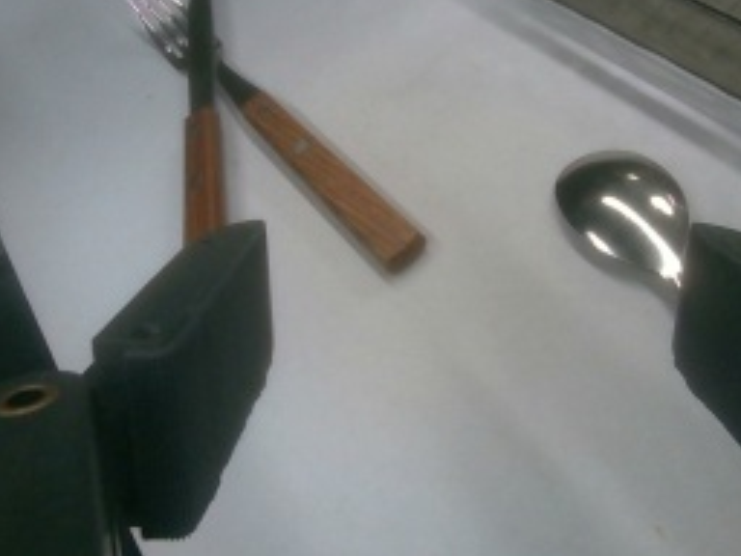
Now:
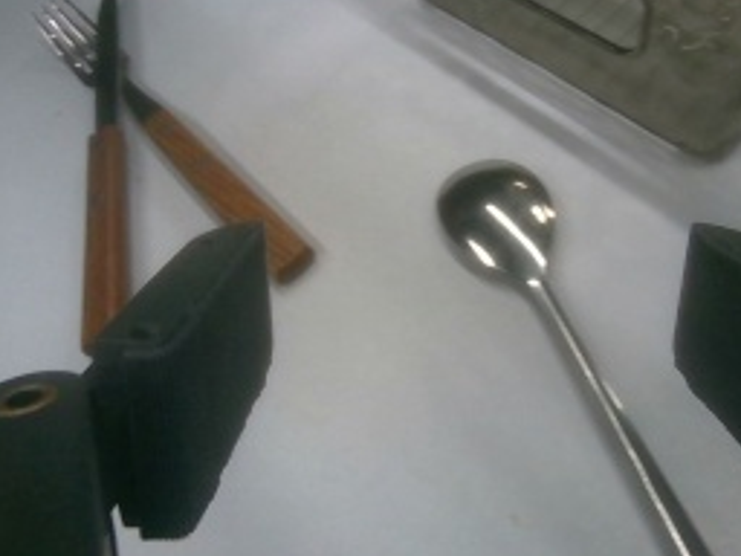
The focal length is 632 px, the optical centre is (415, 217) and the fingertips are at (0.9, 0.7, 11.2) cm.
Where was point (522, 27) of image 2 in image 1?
[642, 12]
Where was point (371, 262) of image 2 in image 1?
[486, 251]
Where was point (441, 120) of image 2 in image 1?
[554, 108]
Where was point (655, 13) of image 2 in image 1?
out of view
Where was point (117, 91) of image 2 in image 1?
[212, 75]
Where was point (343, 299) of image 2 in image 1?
[456, 290]
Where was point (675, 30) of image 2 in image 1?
out of view
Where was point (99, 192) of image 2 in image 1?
[197, 175]
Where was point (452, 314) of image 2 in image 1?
[575, 307]
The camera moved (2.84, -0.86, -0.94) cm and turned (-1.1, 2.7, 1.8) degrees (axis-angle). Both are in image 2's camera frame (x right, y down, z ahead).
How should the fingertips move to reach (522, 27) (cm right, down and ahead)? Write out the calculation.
In image 1: (642, 12)
Lens distortion: small
Corrected for the turn = (642, 12) rotated by (1.1, -2.7, -1.8) degrees = (604, -5)
Disparity in x = 604 - 522 = 82 px
Pixels from centre = 604 - 415 = 189 px
Depth = (focal length · move right - pixels from centre · move ahead) / disparity = (632 · 2.84 - 189 · (-0.94)) / 82 = (1794.88 - (-177.66)) / 82 = 1972.54 / 82 = 24.1 cm
Right of the camera = (x - centre x) · depth / focal length = (522 - 415) · 24.1 / 632 = 4.1 cm
Down from the camera = (y - centre y) · depth / focal length = (27 - 217) · 24.1 / 632 = -7.2 cm
From the fingertips = (right, down, depth) - fingertips = (4.1, -7.2, 24.1) - (0.9, 0.7, 11.2) = (3.2, -7.9, 12.9) cm
Would closing now pinch that exact spot? no
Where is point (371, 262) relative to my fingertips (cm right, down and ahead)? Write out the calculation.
In image 1: (486, 251)
Lens distortion: small
Corrected for the turn = (486, 251) rotated by (1.1, -2.7, -1.8) degrees = (457, 237)
Disparity in x = 457 - 371 = 86 px
Pixels from centre = 457 - 415 = 42 px
Depth = (focal length · move right - pixels from centre · move ahead) / disparity = (632 · 2.84 - 42 · (-0.94)) / 86 = (1794.88 - (-39.48)) / 86 = 1834.36 / 86 = 21.3 cm
Right of the camera = (x - centre x) · depth / focal length = (371 - 415) · 21.3 / 632 = -1.5 cm
Down from the camera = (y - centre y) · depth / focal length = (262 - 217) · 21.3 / 632 = 1.5 cm
From the fingertips = (right, down, depth) - fingertips = (-1.5, 1.5, 21.3) - (0.9, 0.7, 11.2) = (-2.4, 0.8, 10.1) cm
Would closing now pinch that exact spot? no
